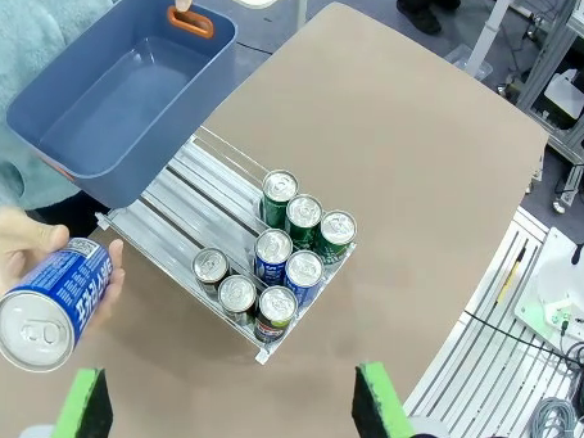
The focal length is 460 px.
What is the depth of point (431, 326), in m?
0.709
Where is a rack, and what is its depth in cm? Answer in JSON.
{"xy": [200, 204], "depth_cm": 80.6}
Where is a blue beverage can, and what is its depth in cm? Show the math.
Pixel: (272, 249)
Edges: (254, 252), (287, 261)
Size in the image = √((287 - 254)² + (261 - 252)²) = 34 px
Physical size ≈ 4.5 cm
Depth = focal length × physical size / size in the image = 460 × 4.5 / 34 = 60.9 cm
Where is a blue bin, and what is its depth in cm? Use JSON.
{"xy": [121, 99], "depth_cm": 63.0}
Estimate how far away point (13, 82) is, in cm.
58.2
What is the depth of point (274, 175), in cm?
66.7
